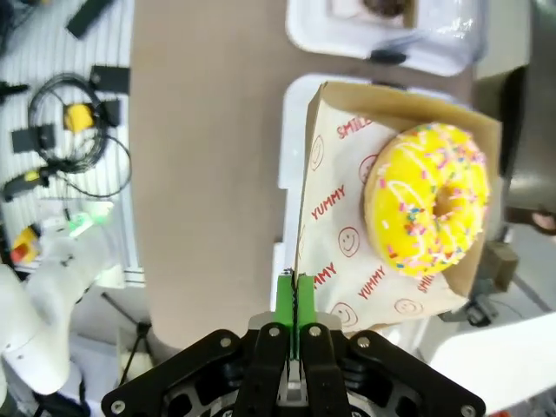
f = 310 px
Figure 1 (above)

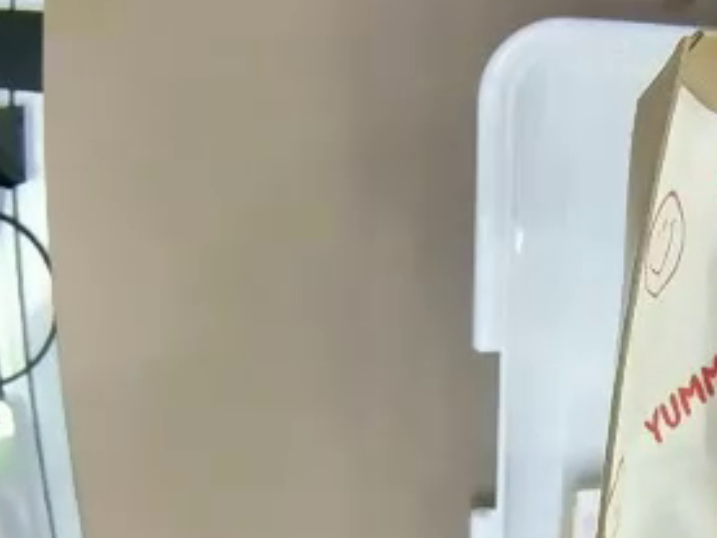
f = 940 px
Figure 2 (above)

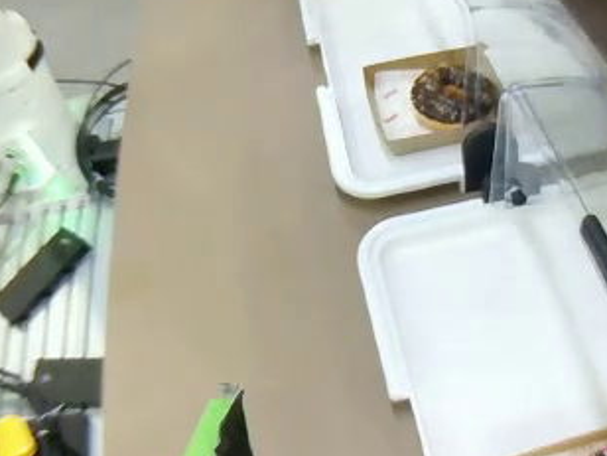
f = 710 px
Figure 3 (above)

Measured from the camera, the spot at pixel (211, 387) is 0.609 metres away.
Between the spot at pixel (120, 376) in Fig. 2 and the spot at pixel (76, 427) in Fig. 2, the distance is 0.048 metres.
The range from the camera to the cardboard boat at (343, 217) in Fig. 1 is 0.195 metres.
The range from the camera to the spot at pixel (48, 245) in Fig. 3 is 0.942 metres.
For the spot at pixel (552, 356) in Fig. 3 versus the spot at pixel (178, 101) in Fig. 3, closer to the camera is the spot at pixel (552, 356) in Fig. 3.
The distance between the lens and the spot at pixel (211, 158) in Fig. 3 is 0.794 metres.
